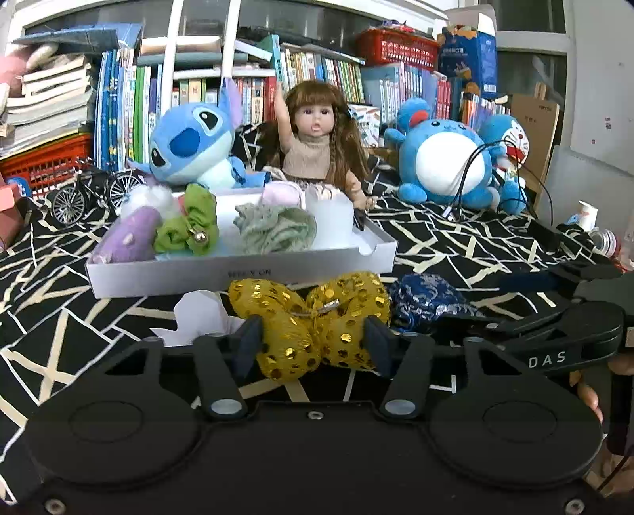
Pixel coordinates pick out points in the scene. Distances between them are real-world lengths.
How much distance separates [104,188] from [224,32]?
350 millimetres

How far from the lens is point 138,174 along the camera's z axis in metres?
0.427

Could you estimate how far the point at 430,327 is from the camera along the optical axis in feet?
0.649

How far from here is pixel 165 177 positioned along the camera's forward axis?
0.407m

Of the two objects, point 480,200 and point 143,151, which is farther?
point 480,200

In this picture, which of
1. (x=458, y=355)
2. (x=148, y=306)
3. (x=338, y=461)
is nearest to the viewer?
(x=338, y=461)

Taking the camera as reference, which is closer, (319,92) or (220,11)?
(319,92)

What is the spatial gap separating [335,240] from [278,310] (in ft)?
0.555

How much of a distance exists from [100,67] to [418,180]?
0.638m

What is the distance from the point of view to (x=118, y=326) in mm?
188

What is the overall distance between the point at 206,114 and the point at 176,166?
0.299ft

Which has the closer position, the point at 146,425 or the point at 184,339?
the point at 146,425

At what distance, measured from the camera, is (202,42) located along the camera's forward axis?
0.434 m

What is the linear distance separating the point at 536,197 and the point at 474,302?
639 millimetres

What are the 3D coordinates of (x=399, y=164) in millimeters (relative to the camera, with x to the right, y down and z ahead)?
(176, -179, 585)

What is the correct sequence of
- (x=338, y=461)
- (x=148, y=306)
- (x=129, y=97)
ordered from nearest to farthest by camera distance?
(x=338, y=461) → (x=148, y=306) → (x=129, y=97)

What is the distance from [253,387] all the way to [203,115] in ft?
1.253

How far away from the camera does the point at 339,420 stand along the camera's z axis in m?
0.055

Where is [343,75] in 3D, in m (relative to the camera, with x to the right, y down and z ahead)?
(0.066, -0.405, 0.603)

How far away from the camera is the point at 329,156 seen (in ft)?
1.647

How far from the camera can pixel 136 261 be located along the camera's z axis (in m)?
0.222

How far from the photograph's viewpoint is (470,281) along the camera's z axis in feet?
0.975

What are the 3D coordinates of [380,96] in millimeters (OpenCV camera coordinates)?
(151, -356, 608)
